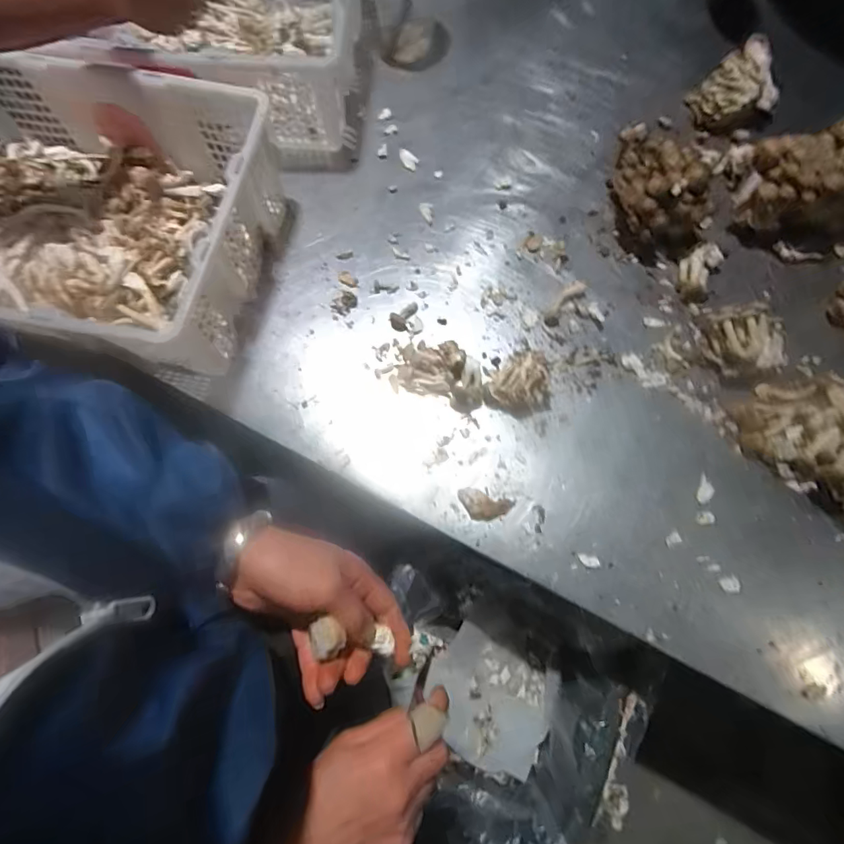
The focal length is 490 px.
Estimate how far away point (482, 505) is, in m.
0.600
